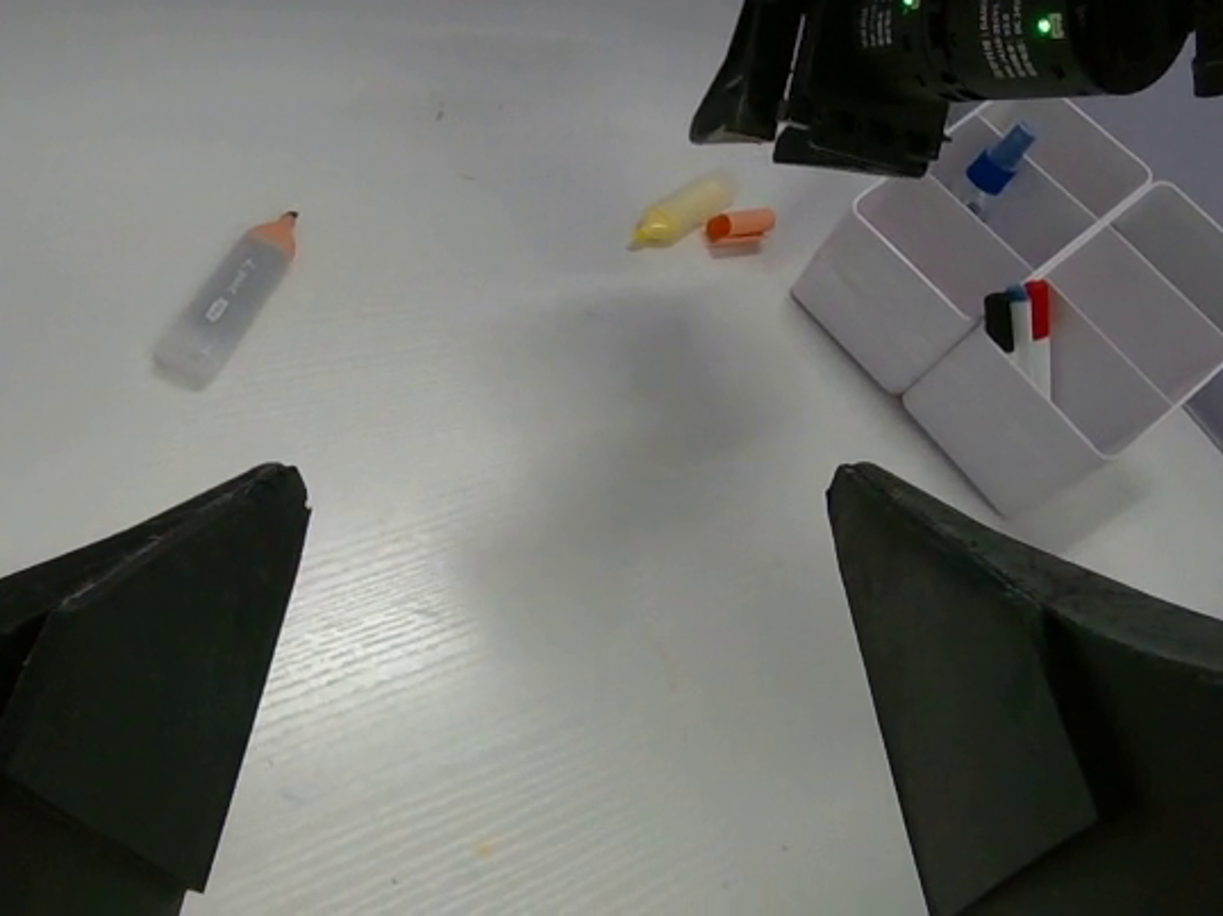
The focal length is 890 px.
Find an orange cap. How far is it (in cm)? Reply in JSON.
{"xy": [737, 228], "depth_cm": 51.9}
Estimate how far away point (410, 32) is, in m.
0.54
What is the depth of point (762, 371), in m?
0.48
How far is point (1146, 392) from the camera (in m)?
0.45
